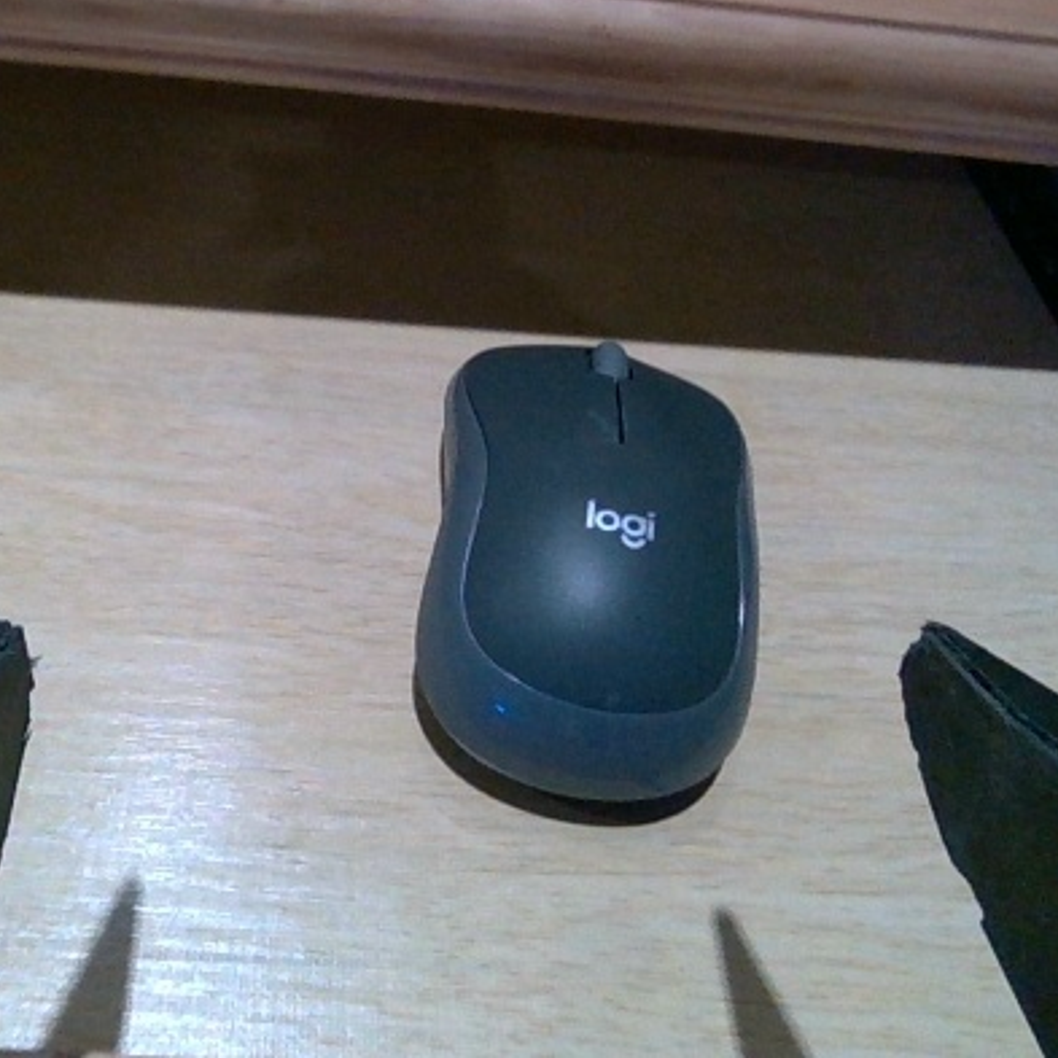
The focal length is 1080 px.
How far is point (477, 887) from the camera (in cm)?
16.2
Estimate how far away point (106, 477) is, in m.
0.207
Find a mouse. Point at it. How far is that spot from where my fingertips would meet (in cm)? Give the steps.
Where the fingertips would meet: at (453, 665), depth ≈ 10.0 cm
Mouse: at (588, 620), depth ≈ 16.1 cm
Forward = object depth - fingertip depth = 16.1 - 10.0 = 6.1 cm
Right of the fingertips ≈ 2.5 cm
Down from the fingertips ≈ 0.7 cm
Distance = √(forward² + right² + down²) = √(6.1² + 2.5² + 0.7²) = 6.6 cm
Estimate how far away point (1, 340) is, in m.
0.227
